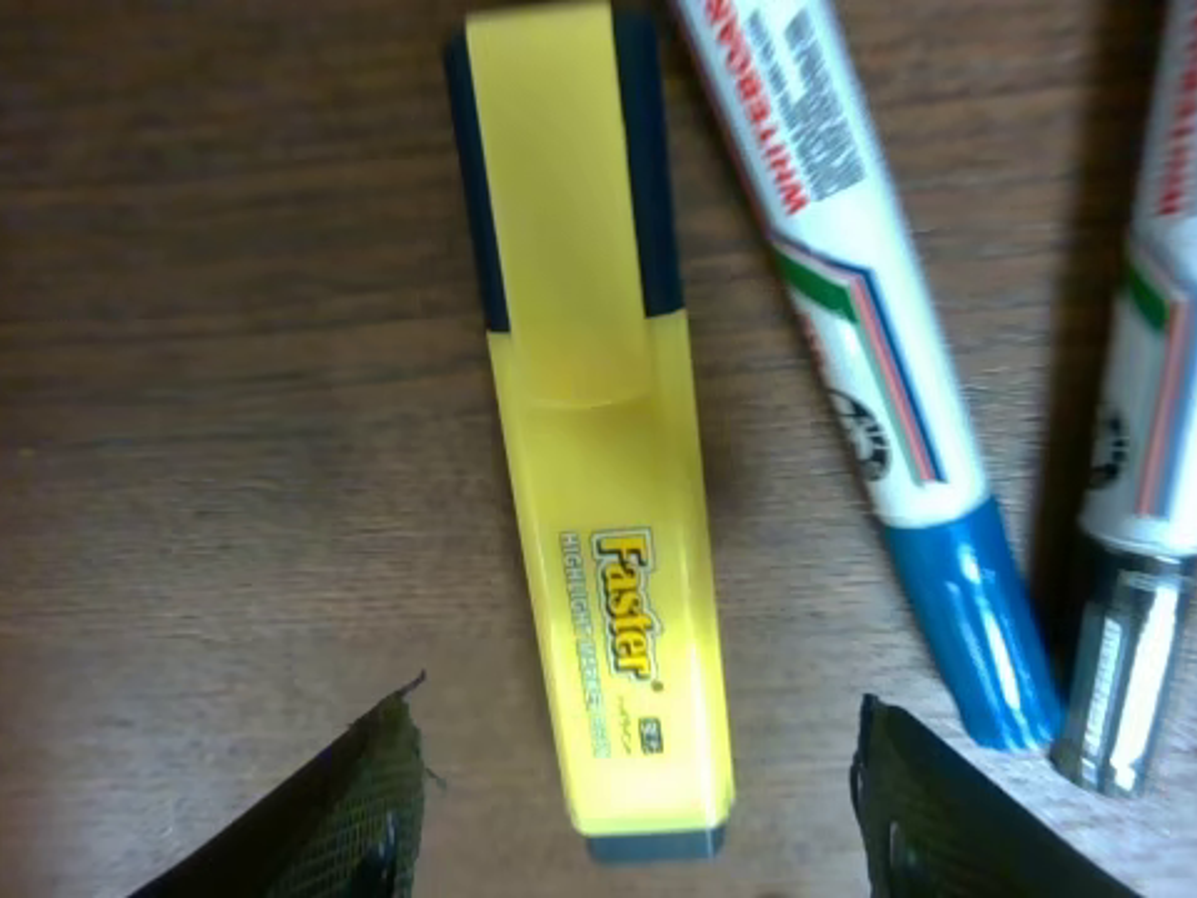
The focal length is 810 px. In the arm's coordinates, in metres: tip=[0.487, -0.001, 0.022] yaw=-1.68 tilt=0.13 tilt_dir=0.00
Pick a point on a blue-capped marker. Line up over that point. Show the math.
Blue-capped marker: pixel (764, 41)
Spot straight below the gripper: (644, 661)
Error right in the image ≈ 0.013 m
Error up in the image ≈ 0.078 m
Image right, in the arm's axes = (cos(yaw), sin(yaw)) = (cos(-1.68), sin(-1.68)) = (-0.109, -0.994)
Image up, in the arm's axes = (-sin(yaw), cos(yaw)) = (0.994, -0.109)
Move = error right × image right + error up × image up = 0.013 × (-0.109, -0.994) + 0.078 × (0.994, -0.109) = (0.076, -0.021) m
New position = tip + move = (0.487, -0.001) + (0.076, -0.021) = (0.563, -0.022) m
Length of the move = √(0.076² + (-0.021)²) = 0.079 m
Already lined up (within 0.02 m)? 0.079 ≥ 0.02, so no
